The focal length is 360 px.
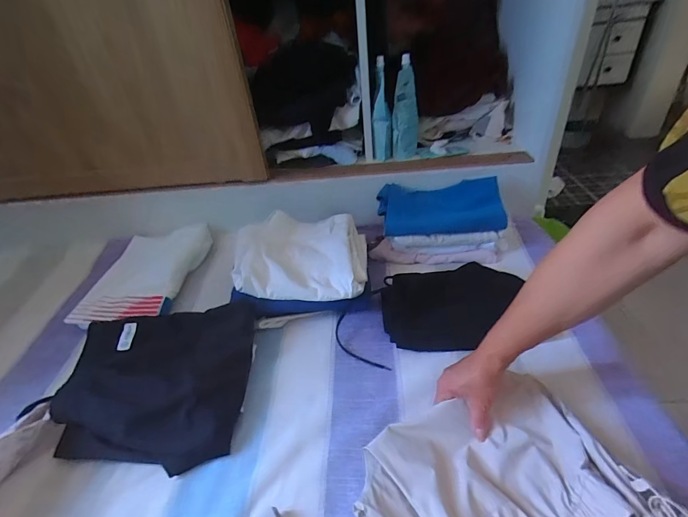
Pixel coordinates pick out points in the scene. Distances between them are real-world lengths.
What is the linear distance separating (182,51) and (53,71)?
0.253 m

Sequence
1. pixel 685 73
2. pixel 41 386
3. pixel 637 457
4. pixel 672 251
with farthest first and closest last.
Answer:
pixel 685 73 > pixel 41 386 > pixel 637 457 > pixel 672 251

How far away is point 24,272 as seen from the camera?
2.739 feet

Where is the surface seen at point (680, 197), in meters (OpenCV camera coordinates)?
(0.246, -0.044, 0.265)

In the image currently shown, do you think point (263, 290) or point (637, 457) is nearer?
point (637, 457)

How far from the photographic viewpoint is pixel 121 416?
0.509 m

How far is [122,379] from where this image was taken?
21.80 inches

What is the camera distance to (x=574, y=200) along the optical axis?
1685 millimetres

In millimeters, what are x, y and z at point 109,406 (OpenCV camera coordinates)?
(-335, 210, 516)

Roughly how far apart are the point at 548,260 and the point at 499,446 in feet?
0.821

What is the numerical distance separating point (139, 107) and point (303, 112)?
15.81 inches

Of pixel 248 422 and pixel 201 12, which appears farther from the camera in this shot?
pixel 201 12

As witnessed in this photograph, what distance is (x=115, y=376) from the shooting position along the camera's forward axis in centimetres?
55.8

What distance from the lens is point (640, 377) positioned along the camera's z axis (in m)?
0.530

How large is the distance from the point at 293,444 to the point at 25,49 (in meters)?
0.863

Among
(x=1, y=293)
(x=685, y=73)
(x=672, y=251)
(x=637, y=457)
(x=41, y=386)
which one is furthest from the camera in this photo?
(x=685, y=73)

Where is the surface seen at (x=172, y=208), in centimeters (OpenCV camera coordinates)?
(-41.8, -12.1, 88.3)

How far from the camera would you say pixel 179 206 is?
877 millimetres

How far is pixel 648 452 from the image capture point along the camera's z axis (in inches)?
18.43

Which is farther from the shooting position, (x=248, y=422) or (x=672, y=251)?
(x=248, y=422)

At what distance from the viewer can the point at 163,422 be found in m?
0.506

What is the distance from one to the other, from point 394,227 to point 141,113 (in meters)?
0.612

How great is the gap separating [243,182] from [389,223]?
0.350 m
